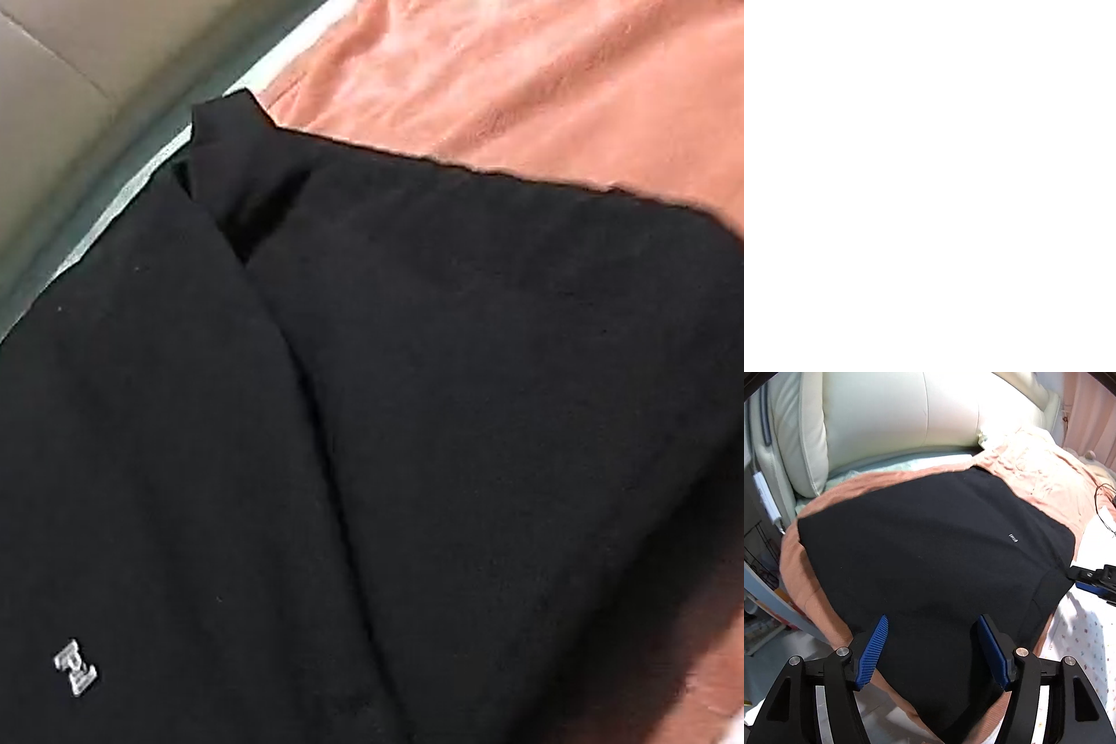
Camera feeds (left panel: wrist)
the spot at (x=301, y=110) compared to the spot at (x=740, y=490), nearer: the spot at (x=740, y=490)
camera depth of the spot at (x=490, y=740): 4 in
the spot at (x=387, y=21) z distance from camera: 13 in
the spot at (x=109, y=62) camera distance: 19 in
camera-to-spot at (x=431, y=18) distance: 12 in
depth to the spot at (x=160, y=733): 6 in
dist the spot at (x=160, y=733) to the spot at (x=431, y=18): 11 in
